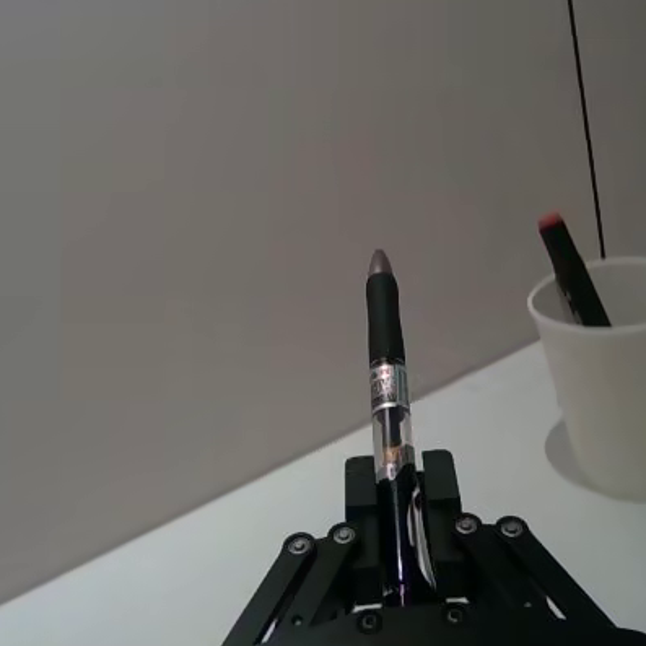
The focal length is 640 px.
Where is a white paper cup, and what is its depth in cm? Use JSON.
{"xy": [627, 375], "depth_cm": 30.9}
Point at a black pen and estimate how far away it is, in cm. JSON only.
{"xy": [407, 586], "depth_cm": 14.4}
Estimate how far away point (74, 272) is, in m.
0.364
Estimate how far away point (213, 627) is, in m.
0.331
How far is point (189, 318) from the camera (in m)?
0.400
